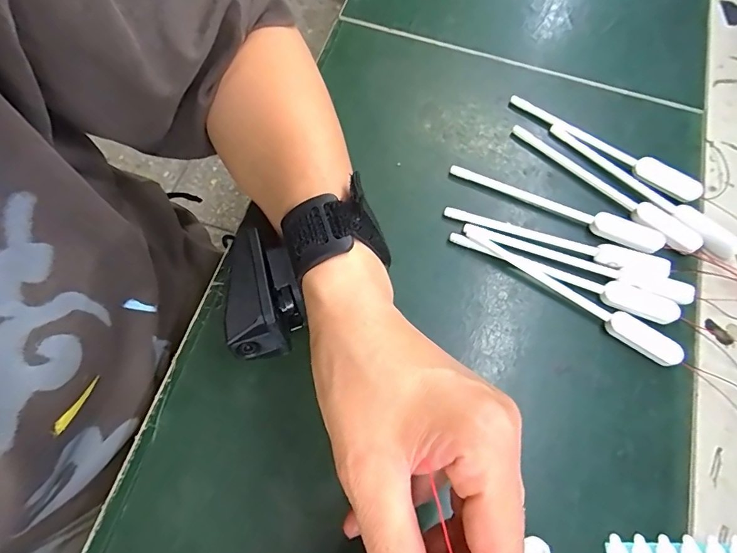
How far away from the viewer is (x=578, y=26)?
0.366m

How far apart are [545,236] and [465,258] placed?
0.056m

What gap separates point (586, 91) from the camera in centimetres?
34.7

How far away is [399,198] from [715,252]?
0.210 metres

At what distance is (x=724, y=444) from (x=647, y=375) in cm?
5.3

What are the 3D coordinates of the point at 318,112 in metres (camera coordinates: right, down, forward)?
(-0.030, -0.096, 0.257)

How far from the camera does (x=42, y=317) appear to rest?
8.40 inches

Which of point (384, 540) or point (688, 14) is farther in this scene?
point (688, 14)

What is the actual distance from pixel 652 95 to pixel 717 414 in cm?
24.0

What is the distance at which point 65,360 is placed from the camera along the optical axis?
23.4 centimetres

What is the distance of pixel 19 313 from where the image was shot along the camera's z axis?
20.2 centimetres

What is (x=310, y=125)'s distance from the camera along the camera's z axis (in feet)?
0.800

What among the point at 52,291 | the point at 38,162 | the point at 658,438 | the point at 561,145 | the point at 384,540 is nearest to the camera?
the point at 384,540

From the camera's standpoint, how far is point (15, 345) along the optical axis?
0.203m

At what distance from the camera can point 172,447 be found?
0.243 m

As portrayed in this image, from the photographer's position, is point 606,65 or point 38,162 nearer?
point 38,162

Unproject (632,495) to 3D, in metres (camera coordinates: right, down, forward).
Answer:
(0.145, 0.120, 0.241)

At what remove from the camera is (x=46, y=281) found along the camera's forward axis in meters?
0.214

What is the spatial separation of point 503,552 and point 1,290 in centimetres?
22.6

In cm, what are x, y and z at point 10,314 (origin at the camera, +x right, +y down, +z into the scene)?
(-16.2, 1.7, 19.8)

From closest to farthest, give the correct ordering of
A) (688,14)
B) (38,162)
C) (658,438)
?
(38,162) → (658,438) → (688,14)

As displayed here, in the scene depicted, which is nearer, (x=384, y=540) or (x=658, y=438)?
(x=384, y=540)

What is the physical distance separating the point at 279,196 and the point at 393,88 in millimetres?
170
